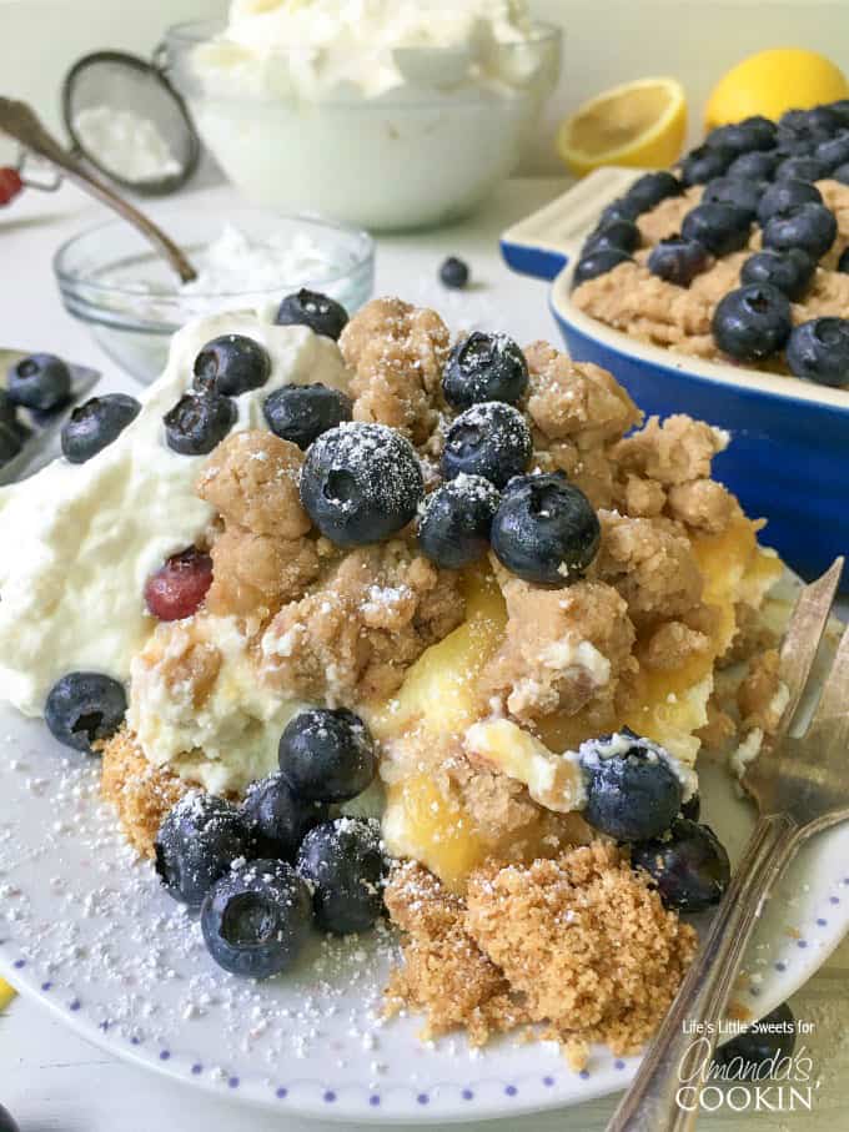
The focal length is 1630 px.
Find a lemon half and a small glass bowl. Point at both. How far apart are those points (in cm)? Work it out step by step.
Lemon half: pixel (627, 127), depth ≈ 73.8 cm
Small glass bowl: pixel (159, 300), depth ≈ 52.5 cm
Difference across the image ≈ 21.0 cm
Depth difference = 73.8 - 52.5 = 21.3 cm
Total distance = √(difference across the image² + depth difference²) = √(21.0² + 21.3²) = 29.9 cm
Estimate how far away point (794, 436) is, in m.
0.428
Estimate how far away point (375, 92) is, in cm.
62.8
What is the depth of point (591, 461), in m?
0.380
